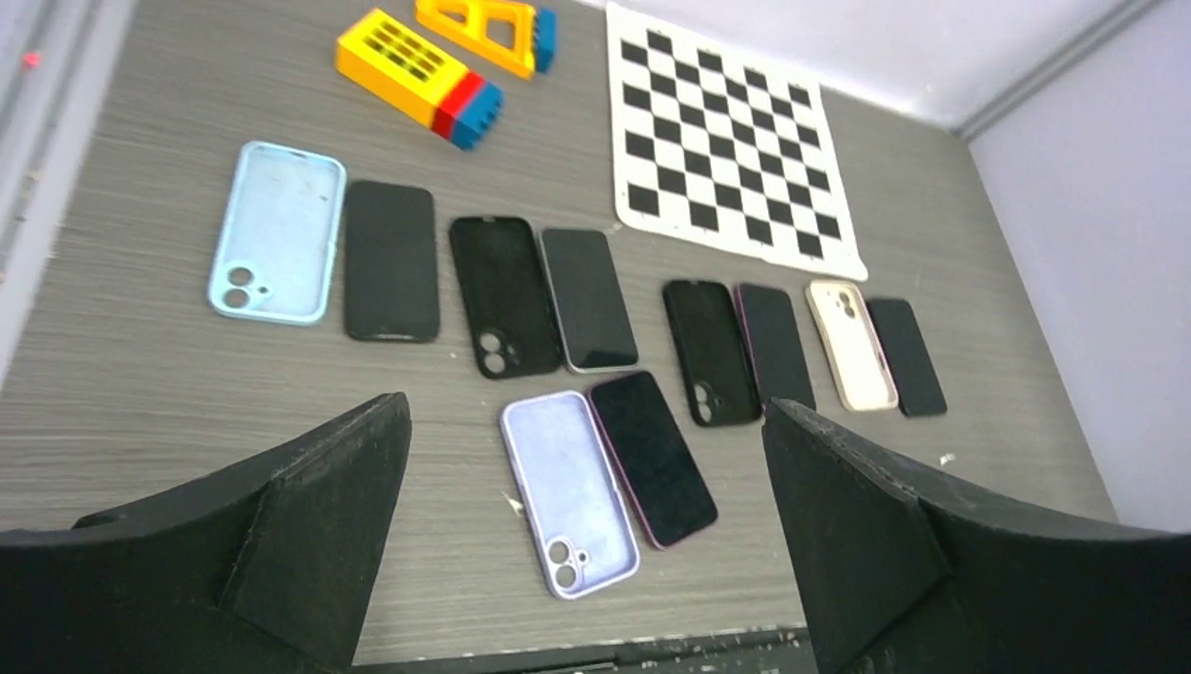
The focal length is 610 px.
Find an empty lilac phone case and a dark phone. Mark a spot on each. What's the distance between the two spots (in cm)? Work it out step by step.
Empty lilac phone case: at (569, 492), depth ≈ 47.3 cm
Dark phone: at (653, 457), depth ≈ 51.3 cm
Difference across the image ≈ 7.2 cm
Depth difference = 51.3 - 47.3 = 4.0 cm
Total distance = √(difference across the image² + depth difference²) = √(7.2² + 4.0²) = 8.2 cm
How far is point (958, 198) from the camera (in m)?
0.92
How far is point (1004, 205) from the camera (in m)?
0.95
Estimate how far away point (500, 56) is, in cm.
63.1
